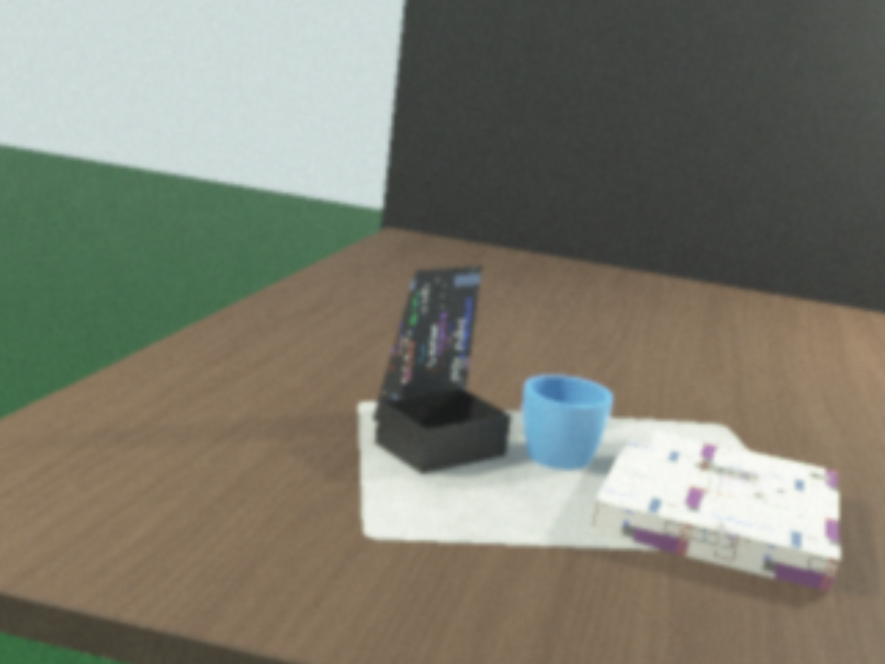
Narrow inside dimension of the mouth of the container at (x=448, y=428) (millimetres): 65
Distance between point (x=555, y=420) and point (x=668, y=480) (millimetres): 105
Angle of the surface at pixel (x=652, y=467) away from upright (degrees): 90
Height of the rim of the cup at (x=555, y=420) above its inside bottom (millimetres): 57
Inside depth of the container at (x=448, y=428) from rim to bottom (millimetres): 36
